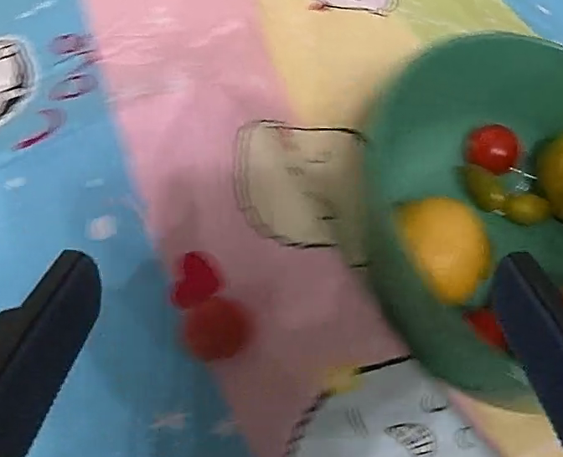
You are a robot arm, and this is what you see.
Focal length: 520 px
Using depth, how far is the bowl at pixel x=435, y=87 from the point at x=52, y=416? Give it in inches. Just about 9.7 in.
whether the point at x=188, y=258 is farther from the viewer than the point at x=52, y=416 Yes
What depth would a depth sensor at the camera report for the bowl at pixel x=435, y=87? Give it in inches. I'd estimate 9.8 in.
How much distance separates the camera from the point at x=33, y=95? Give it in inches. It's roughly 10.6 in from the lens.
